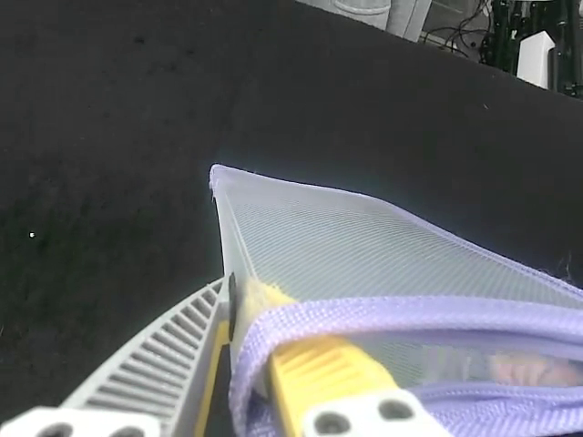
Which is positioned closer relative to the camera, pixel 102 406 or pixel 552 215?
pixel 102 406

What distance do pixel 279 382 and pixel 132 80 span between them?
0.29 meters

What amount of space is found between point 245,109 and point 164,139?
6.6 centimetres

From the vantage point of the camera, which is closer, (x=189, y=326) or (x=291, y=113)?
(x=189, y=326)

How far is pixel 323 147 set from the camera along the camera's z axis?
31.9cm

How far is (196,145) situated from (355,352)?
0.786 feet

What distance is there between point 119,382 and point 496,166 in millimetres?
330

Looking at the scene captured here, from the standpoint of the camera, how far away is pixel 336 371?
0.09 m

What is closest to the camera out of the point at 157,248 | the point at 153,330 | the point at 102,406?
the point at 102,406

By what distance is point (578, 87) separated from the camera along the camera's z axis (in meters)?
1.41

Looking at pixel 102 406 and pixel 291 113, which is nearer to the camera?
pixel 102 406

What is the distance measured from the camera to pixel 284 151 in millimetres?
313

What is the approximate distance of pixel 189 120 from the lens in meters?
0.31

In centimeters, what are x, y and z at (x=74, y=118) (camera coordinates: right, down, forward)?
(-15.0, -6.8, 29.9)

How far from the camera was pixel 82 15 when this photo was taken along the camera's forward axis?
32.6 cm

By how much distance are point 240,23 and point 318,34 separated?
0.07 meters

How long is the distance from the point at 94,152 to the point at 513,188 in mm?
319

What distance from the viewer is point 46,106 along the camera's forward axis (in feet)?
0.98

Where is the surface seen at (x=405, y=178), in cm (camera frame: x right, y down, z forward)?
(9.6, -2.7, 32.0)

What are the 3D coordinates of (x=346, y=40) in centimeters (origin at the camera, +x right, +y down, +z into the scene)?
(5.5, -14.7, 35.2)

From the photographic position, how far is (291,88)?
33.0 centimetres

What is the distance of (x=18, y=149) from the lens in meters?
0.29

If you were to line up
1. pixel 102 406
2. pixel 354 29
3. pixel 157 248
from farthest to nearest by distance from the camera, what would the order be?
pixel 354 29 > pixel 157 248 > pixel 102 406
